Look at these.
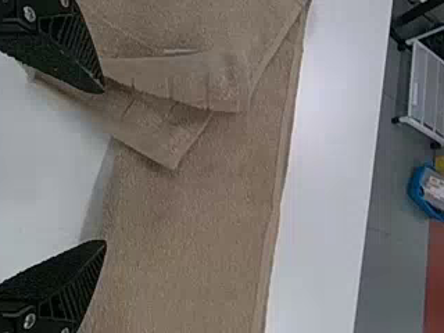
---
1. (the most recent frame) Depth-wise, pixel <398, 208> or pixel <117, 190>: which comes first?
Pixel <117, 190>
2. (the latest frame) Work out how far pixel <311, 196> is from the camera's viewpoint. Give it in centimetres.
About 33.5cm
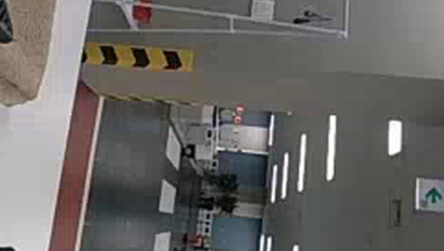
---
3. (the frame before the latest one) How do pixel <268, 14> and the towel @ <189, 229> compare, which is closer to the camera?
The towel @ <189, 229>
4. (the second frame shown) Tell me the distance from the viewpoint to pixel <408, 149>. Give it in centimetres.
About 398.9cm
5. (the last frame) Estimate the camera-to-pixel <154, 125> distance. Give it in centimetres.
About 563.8cm
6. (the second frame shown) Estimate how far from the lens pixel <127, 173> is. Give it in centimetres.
About 428.6cm
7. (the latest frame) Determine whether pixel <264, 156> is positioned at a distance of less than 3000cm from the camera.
Yes
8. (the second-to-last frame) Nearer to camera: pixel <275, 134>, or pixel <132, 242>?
Pixel <132, 242>
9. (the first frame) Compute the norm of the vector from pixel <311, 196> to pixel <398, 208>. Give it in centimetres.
About 159.3cm
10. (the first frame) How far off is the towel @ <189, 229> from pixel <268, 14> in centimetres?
About 23.8cm
